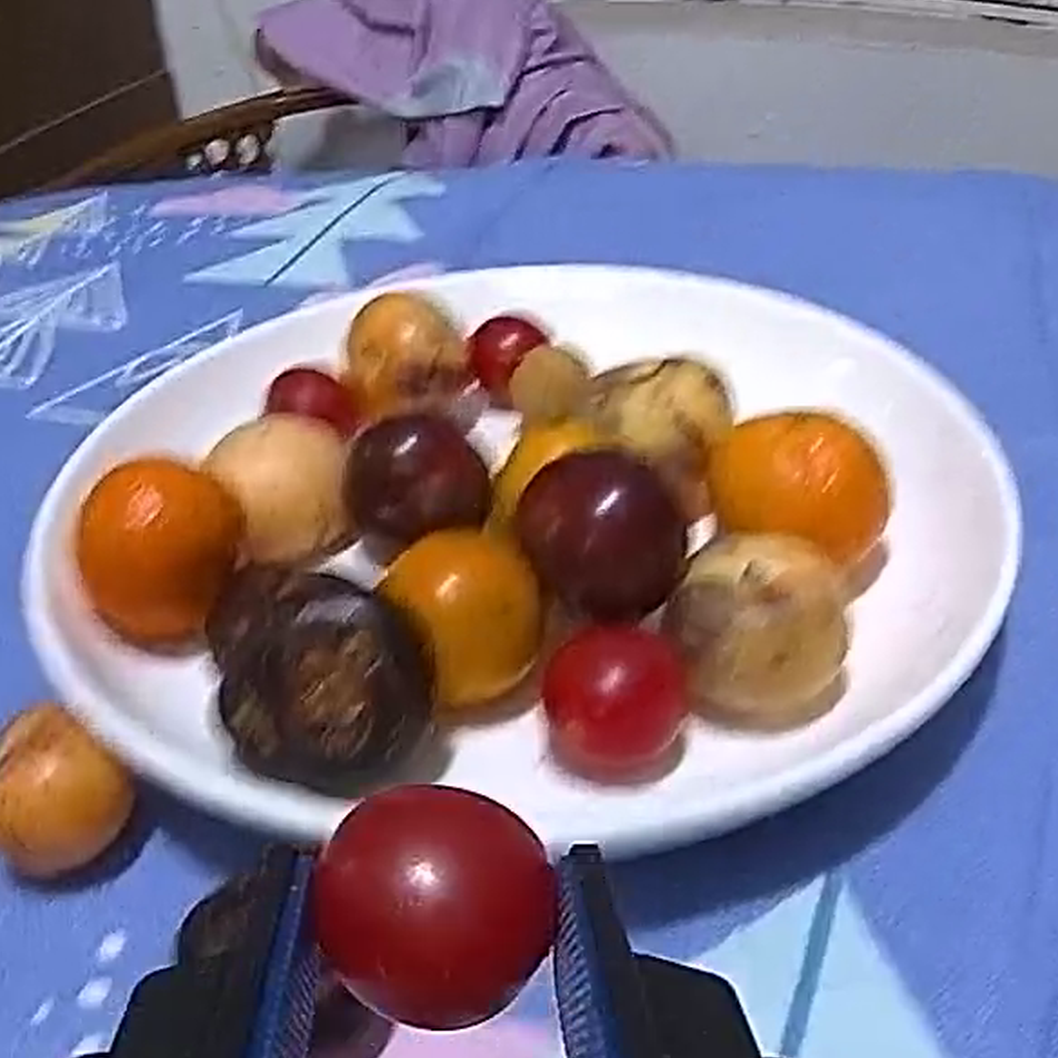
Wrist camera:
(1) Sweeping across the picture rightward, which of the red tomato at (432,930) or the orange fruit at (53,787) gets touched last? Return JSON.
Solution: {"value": "the red tomato"}
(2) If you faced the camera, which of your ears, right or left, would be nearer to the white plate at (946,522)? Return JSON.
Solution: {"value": "left"}
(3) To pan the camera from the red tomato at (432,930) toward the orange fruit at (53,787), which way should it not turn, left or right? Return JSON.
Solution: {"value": "right"}
